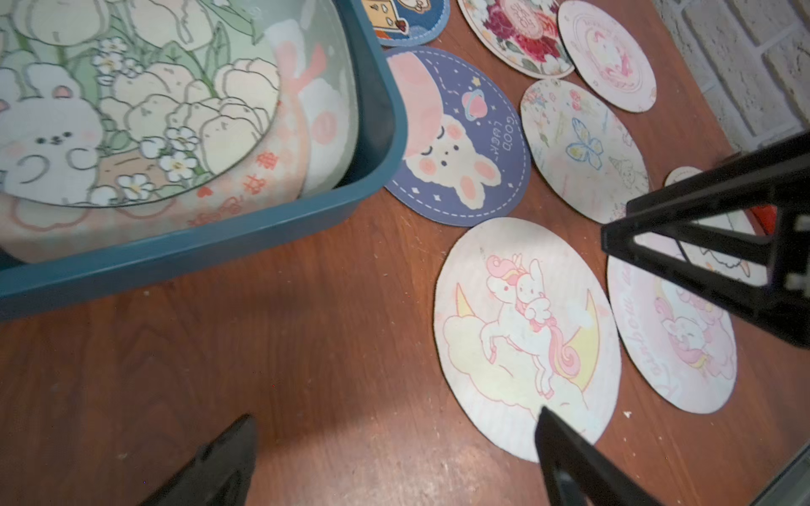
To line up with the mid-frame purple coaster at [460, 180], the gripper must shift right.
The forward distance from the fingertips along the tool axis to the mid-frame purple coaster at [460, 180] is 186 mm.
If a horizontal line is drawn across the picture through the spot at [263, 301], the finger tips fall below it.
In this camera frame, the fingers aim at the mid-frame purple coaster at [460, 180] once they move up.
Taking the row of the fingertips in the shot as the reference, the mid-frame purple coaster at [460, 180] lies above it.
